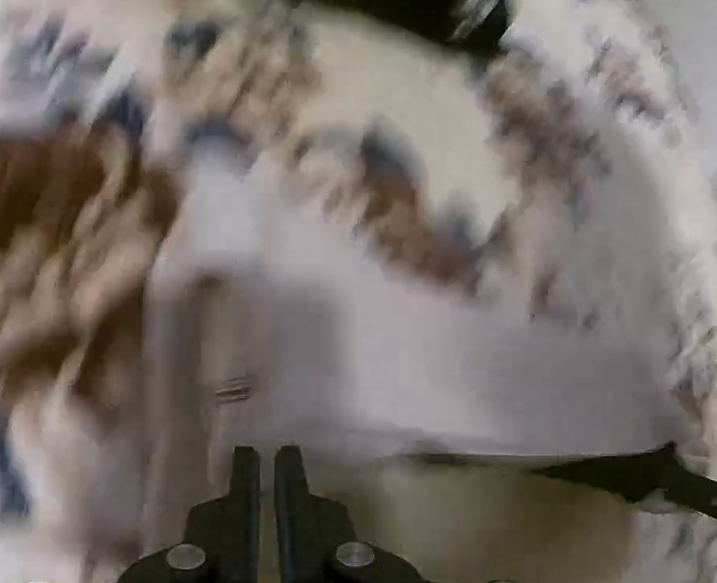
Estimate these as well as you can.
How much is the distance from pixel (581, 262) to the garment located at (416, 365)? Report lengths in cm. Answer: 18.7 cm.
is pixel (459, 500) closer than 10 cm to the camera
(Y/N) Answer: N.
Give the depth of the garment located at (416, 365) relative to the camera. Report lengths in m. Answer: 0.252 m.
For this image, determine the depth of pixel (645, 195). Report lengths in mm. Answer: 447 mm.
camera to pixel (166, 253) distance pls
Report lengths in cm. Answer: 20.2 cm.
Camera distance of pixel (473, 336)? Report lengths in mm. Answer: 277 mm.
